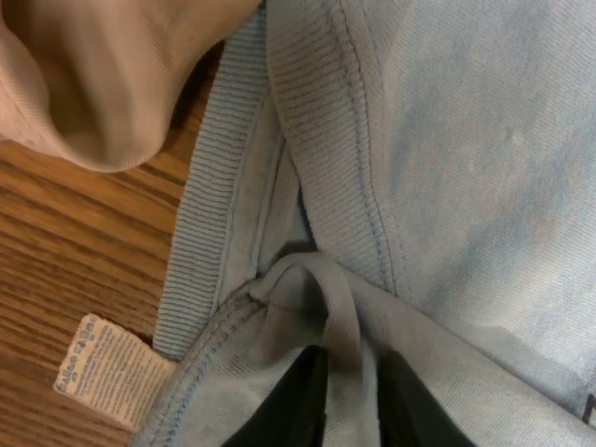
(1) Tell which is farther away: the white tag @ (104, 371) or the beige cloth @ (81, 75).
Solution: white tag
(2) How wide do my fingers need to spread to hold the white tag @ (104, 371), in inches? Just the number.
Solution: 1.1
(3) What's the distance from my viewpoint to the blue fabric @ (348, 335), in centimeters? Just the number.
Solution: 9.5
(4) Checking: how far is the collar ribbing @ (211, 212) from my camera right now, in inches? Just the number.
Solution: 4.0
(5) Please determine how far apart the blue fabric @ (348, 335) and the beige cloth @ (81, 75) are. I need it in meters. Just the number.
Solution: 0.080
